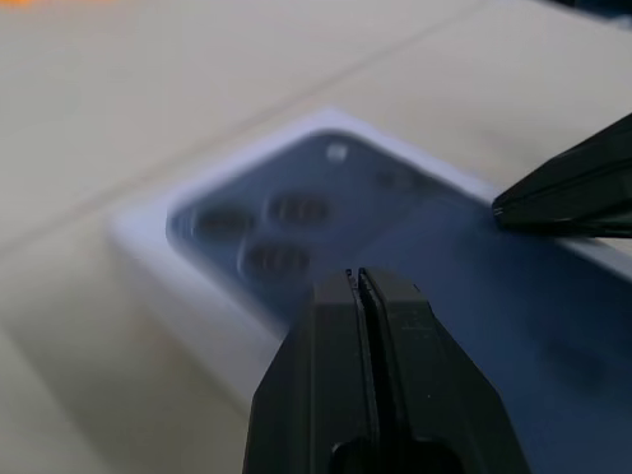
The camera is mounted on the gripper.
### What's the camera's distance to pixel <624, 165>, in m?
About 0.121 meters

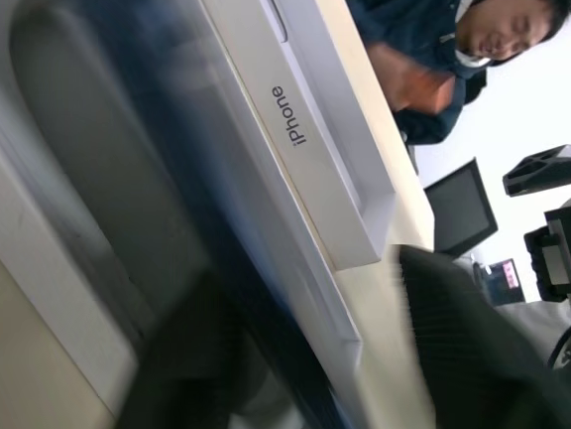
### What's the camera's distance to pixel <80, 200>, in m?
About 0.088 meters

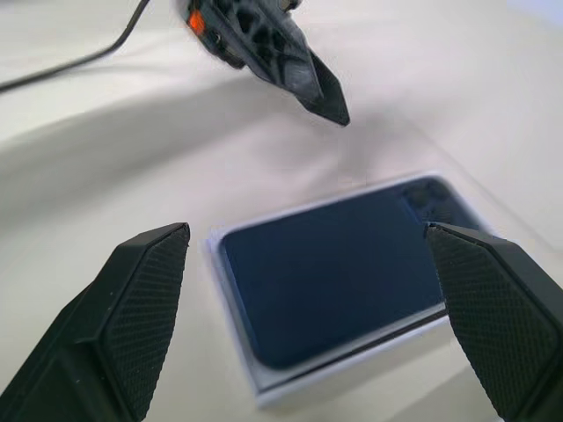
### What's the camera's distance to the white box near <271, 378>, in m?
About 0.158 meters

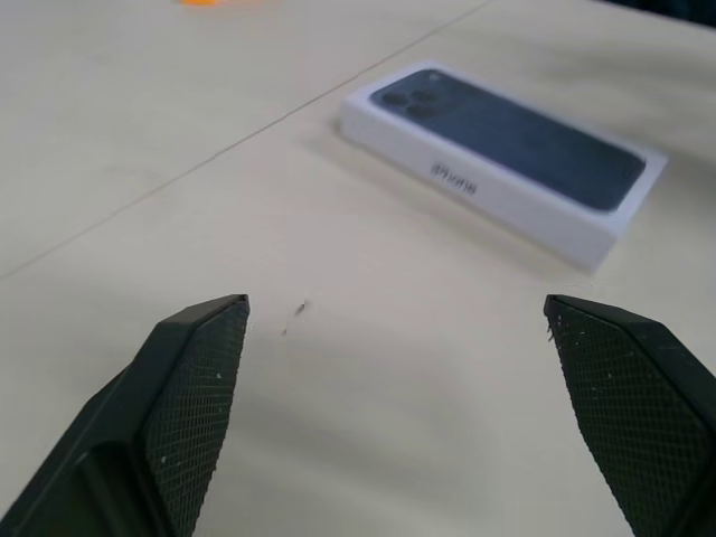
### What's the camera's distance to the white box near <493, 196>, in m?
About 0.245 meters

